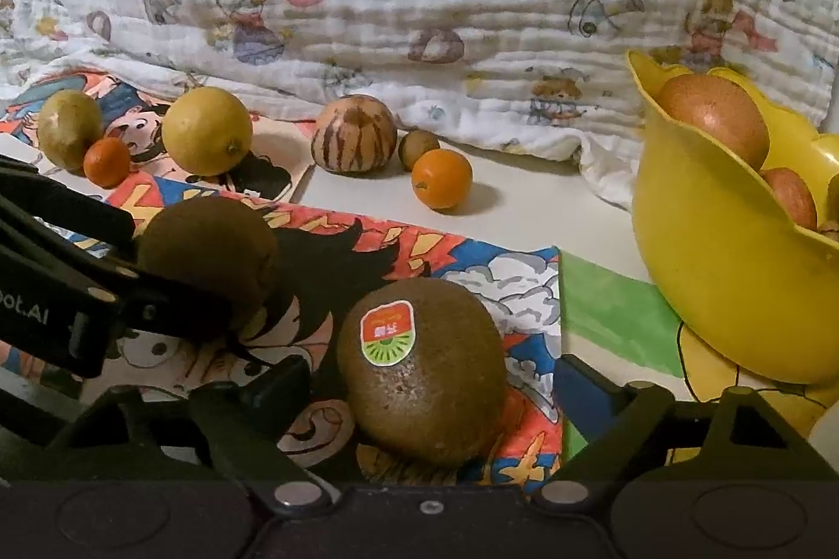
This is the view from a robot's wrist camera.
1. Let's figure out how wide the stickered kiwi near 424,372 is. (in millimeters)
Roughly 52 mm
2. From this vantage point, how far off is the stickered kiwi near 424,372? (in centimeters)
Roughly 12.9 cm
